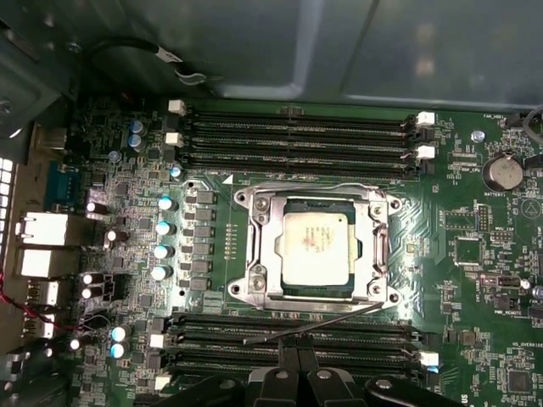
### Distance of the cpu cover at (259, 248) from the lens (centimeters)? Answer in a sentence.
The cpu cover at (259, 248) appears at a camera distance of 19.8 centimeters.

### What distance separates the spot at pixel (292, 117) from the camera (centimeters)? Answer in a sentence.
Relative to the camera, the spot at pixel (292, 117) sits at a depth of 20.9 centimeters.

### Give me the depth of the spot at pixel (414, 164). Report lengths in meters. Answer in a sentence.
The range from the camera to the spot at pixel (414, 164) is 0.198 meters.

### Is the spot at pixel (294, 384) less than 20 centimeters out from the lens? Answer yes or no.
Yes.

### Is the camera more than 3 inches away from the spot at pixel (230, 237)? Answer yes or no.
Yes.

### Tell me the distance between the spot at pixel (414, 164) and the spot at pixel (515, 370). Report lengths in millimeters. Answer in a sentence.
Going straight from the spot at pixel (414, 164) to the spot at pixel (515, 370) covers 134 millimeters.

